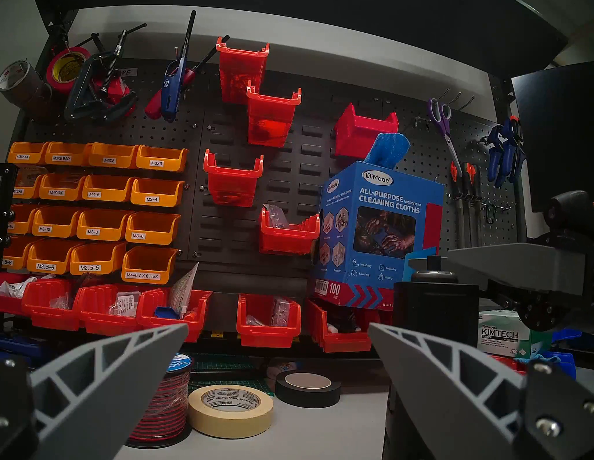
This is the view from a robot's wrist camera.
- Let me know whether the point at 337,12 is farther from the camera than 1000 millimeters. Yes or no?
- No
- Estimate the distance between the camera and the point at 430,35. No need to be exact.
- Approximately 755 millimeters
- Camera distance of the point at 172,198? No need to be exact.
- Approximately 540 millimeters
